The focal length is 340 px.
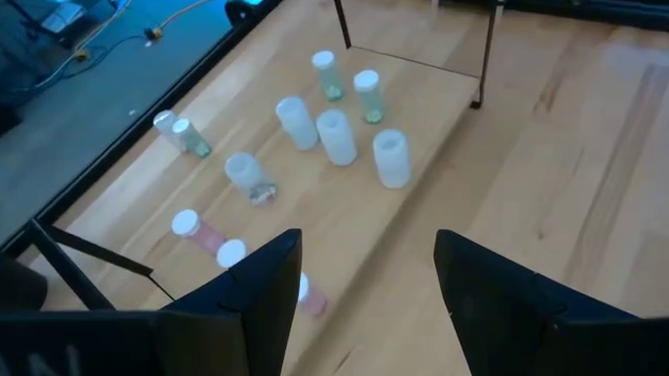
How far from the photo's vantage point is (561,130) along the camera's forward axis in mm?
405

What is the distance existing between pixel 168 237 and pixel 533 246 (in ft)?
1.432

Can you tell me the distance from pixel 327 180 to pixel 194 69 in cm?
39.0

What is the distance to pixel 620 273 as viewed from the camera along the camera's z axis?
31.3cm

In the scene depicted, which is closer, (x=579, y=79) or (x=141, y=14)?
(x=579, y=79)

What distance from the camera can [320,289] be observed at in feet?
1.066

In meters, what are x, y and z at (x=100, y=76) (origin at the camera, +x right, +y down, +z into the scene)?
(-1.667, -0.791, 2.434)

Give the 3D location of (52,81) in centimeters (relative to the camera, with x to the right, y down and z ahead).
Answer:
(-210.3, -79.8, 255.2)

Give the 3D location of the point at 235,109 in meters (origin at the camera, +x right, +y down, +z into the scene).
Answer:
(-0.160, -0.127, 0.559)

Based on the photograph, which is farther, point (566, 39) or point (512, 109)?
point (566, 39)

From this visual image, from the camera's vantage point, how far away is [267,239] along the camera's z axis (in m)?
0.367

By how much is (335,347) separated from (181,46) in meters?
2.587

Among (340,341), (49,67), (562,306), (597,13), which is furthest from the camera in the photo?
(49,67)

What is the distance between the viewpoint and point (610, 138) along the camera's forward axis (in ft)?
1.265

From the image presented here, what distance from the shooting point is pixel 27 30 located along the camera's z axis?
2.748m

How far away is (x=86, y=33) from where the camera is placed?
2810mm

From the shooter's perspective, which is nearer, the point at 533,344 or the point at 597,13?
the point at 533,344

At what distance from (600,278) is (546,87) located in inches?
9.94

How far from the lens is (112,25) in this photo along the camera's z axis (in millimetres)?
2798

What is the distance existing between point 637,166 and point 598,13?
0.823 ft

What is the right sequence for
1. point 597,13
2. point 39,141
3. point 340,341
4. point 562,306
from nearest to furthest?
point 562,306, point 340,341, point 597,13, point 39,141

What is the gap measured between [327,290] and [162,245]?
0.827ft

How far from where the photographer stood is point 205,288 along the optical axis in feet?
0.223
